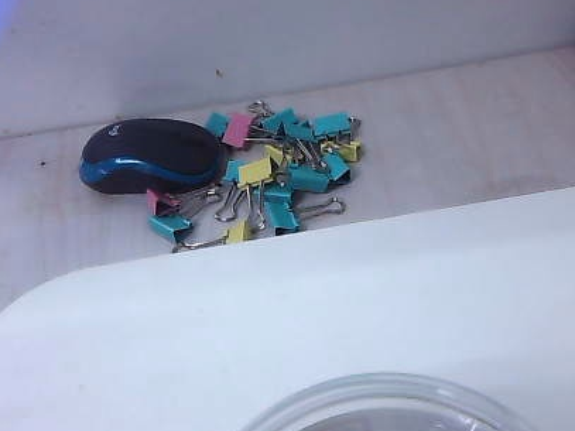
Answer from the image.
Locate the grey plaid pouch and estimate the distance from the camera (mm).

not found

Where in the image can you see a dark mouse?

(x=151, y=153)

